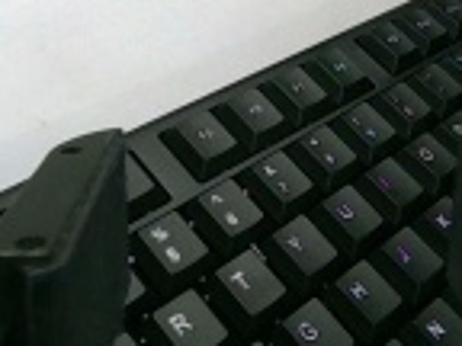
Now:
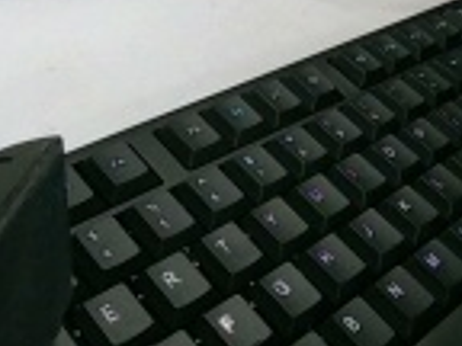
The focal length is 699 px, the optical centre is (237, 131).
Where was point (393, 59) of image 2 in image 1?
[428, 39]
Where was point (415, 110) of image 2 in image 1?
[455, 101]
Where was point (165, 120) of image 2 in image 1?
[173, 120]
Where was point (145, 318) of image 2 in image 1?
out of view
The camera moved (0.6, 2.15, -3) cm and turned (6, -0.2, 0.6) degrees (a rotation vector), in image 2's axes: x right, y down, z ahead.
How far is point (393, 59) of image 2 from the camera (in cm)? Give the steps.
Same point in image 1: (428, 39)
Lens distortion: small
Without the rotation = (428, 39) rotated by (-6, 0.2, -0.6) degrees = (428, 111)
Parallax in y = 111 − 59 = 52 px
Pixels from centre = 111 − 131 = -20 px
Depth = (focal length × move down − pixels from centre × move ahead) / parallax = (699 × 2.15 − (-20) × (-3)) / 52 = (1502.85 − 60) / 52 = 1442.85 / 52 = 27.7 cm
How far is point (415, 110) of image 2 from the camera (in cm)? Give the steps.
Same point in image 1: (455, 101)
Lens distortion: small
Without the rotation = (455, 101) rotated by (-6, 0.2, -0.6) degrees = (458, 172)
Parallax in y = 172 − 110 = 62 px
Pixels from centre = 172 − 131 = 41 px
Depth = (focal length × move down − pixels from centre × move ahead) / parallax = (699 × 2.15 − 41 × (-3)) / 62 = (1502.85 − (-123)) / 62 = 1625.85 / 62 = 26.2 cm
